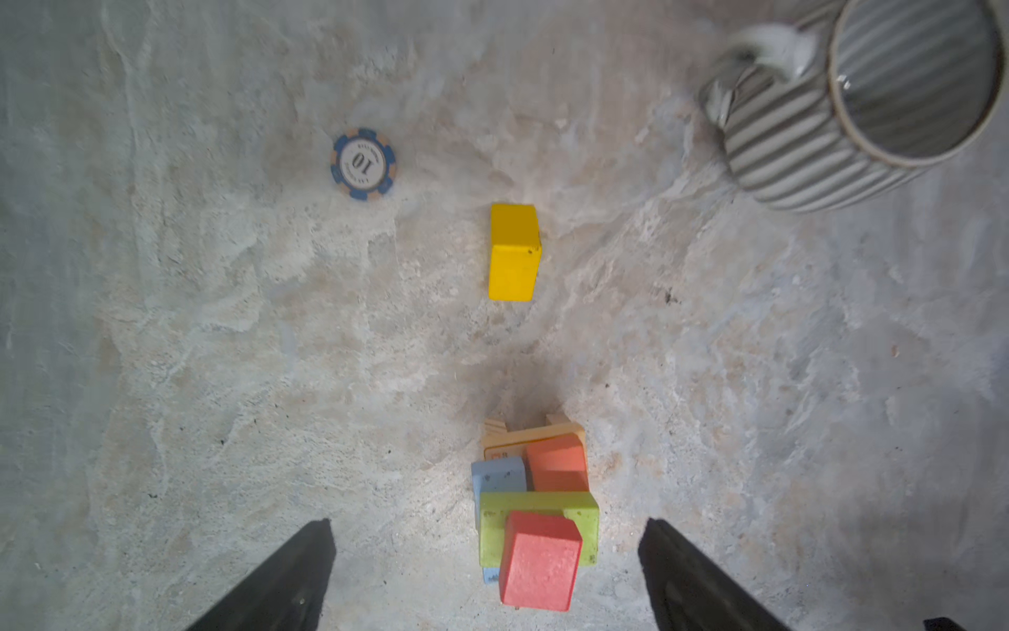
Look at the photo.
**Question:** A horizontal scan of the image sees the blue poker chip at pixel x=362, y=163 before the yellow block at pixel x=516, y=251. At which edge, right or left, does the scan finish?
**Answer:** Right.

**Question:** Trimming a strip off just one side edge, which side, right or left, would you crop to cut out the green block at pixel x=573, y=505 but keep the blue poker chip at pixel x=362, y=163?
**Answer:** Right.

